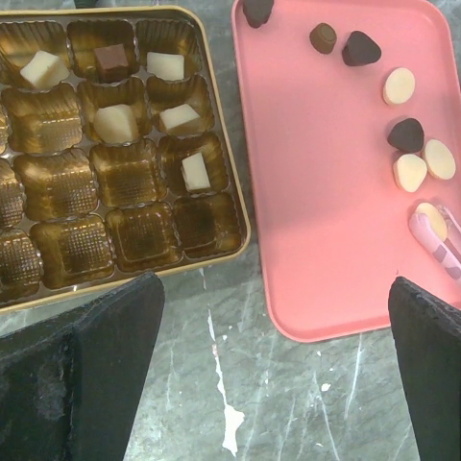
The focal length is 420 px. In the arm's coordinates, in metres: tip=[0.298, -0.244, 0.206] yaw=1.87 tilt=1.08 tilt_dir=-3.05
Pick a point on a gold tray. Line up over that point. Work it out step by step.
Gold tray: pixel (47, 177)
Where the gripper would land: (197, 289)
Gap right in the picture ≈ -0.110 m
Gap up in the picture ≈ 0.076 m
Picture right, in the arm's axes = (cos(yaw), sin(yaw)) = (cos(1.87), sin(1.87)) = (-0.295, 0.956)
Picture up, in the arm's axes = (-sin(yaw), cos(yaw)) = (-0.956, -0.295)
Move = gap right · picture right + gap up · picture up = -0.110 · (-0.295, 0.956) + 0.076 · (-0.956, -0.295) = (-0.040, -0.128) m
Target = tip + move = (0.298, -0.244) + (-0.040, -0.128) = (0.258, -0.372) m
Length of the move = √((-0.040)² + (-0.128)²) = 0.134 m
Lined up before moving (within 0.02 m)? 0.134 ≥ 0.02, so no
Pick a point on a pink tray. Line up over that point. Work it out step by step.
Pink tray: pixel (338, 244)
Where the gripper would land: (197, 289)
Gap right in the picture ≈ 0.118 m
Gap up in the picture ≈ 0.041 m
Picture right, in the arm's axes = (cos(yaw), sin(yaw)) = (cos(1.87), sin(1.87)) = (-0.295, 0.956)
Picture up, in the arm's axes = (-sin(yaw), cos(yaw)) = (-0.956, -0.295)
Move = gap right · picture right + gap up · picture up = 0.118 · (-0.295, 0.956) + 0.041 · (-0.956, -0.295) = (-0.074, 0.101) m
Target = tip + move = (0.298, -0.244) + (-0.074, 0.101) = (0.224, -0.143) m
Length of the move = √((-0.074)² + 0.101²) = 0.125 m
Lined up before moving (within 0.02 m)? 0.125 ≥ 0.02, so no
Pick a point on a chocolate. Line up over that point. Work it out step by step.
Chocolate: pixel (361, 50)
Where the gripper would land: (197, 289)
Gap right in the picture ≈ 0.132 m
Gap up in the picture ≈ 0.216 m
Picture right, in the arm's axes = (cos(yaw), sin(yaw)) = (cos(1.87), sin(1.87)) = (-0.295, 0.956)
Picture up, in the arm's axes = (-sin(yaw), cos(yaw)) = (-0.956, -0.295)
Move = gap right · picture right + gap up · picture up = 0.132 · (-0.295, 0.956) + 0.216 · (-0.956, -0.295) = (-0.245, 0.062) m
Target = tip + move = (0.298, -0.244) + (-0.245, 0.062) = (0.053, -0.182) m
Length of the move = √((-0.245)² + 0.062²) = 0.253 m
Lined up before moving (within 0.02 m)? 0.253 ≥ 0.02, so no
